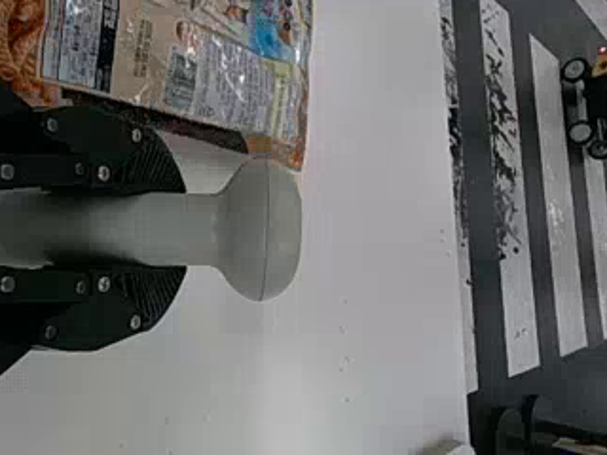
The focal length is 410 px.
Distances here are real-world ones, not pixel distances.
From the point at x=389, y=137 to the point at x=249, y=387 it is 30.4 centimeters.
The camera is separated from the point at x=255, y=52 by 30.2 centimeters.
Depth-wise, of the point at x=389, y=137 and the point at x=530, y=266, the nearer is the point at x=389, y=137.
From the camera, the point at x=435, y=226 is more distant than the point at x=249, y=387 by 18.4 centimeters.
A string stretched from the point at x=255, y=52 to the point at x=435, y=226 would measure 30.9 centimeters.
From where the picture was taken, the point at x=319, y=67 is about 40.8 centimeters away.
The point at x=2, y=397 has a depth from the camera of 22.3 centimeters.
